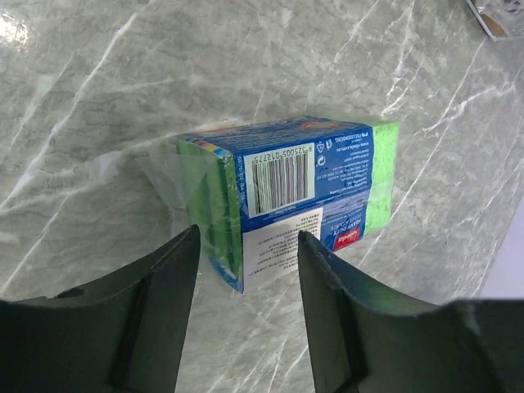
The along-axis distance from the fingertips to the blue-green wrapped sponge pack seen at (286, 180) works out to 0.9 inches.
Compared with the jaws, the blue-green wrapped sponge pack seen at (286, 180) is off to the right.
